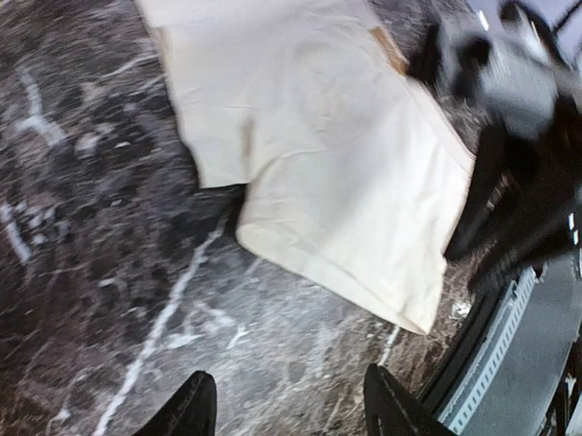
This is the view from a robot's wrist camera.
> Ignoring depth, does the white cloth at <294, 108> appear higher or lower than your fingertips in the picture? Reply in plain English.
In the picture, the white cloth at <294, 108> appears higher than the fingertips.
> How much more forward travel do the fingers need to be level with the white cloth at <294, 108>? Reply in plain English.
Looking down the gripper's axis, the fingertips are behind the white cloth at <294, 108> by 16.8 centimetres.
